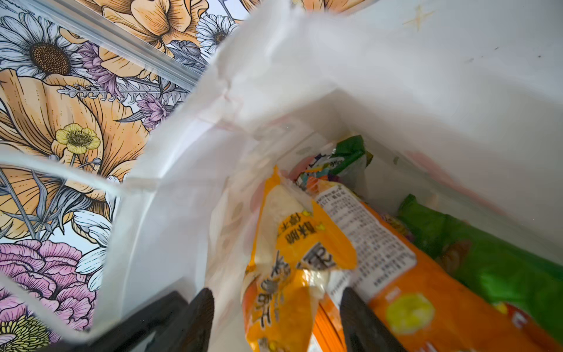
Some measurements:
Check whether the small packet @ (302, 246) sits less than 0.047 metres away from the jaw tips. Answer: yes
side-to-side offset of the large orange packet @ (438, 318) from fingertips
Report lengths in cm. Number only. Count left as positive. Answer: -6.0
